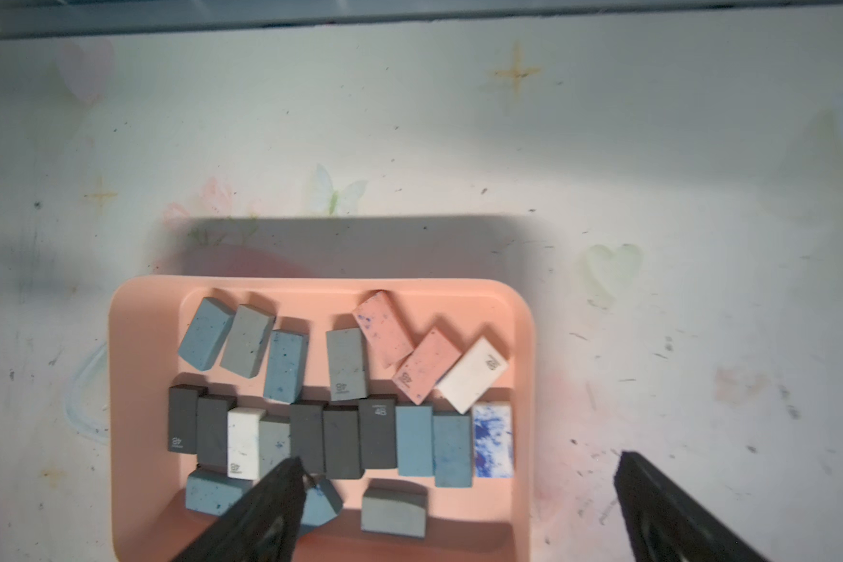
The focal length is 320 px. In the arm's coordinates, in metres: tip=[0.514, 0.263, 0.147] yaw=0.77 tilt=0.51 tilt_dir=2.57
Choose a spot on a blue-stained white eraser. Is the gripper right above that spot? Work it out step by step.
Blue-stained white eraser: pixel (491, 414)
Where the gripper would land: (475, 371)
Offset right in the picture ≈ 0.010 m
Offset up in the picture ≈ -0.027 m
Picture right, in the arm's axes = (cos(yaw), sin(yaw)) = (cos(0.77), sin(0.77)) = (0.718, 0.696)
Picture up, in the arm's axes = (-sin(yaw), cos(yaw)) = (-0.696, 0.718)
Move = offset right * picture right + offset up * picture up = 0.010 * (0.718, 0.696) + (-0.027) * (-0.696, 0.718) = (0.026, -0.012) m
Target = tip + move = (0.514, 0.263) + (0.026, -0.012) = (0.540, 0.251) m
Length of the move = sqrt(0.026^2 + (-0.012)^2) = 0.029 m
Lined up (within 0.02 m)? 0.029 >= 0.02, so no
